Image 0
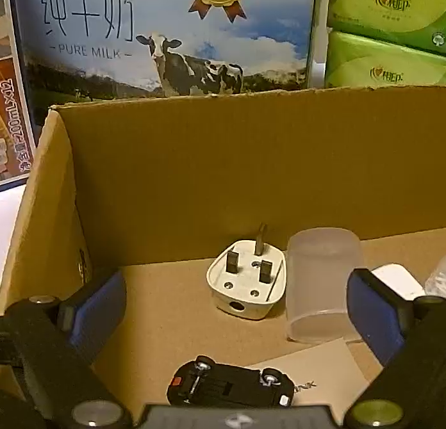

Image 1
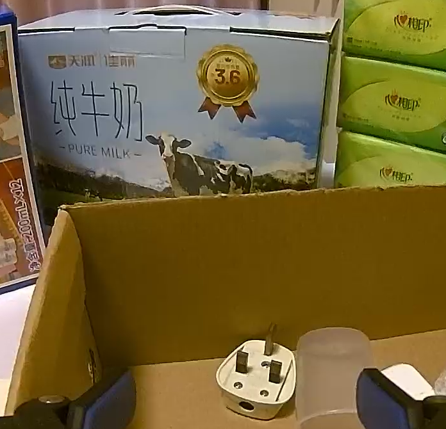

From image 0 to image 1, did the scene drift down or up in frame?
Down
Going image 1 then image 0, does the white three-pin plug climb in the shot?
Yes
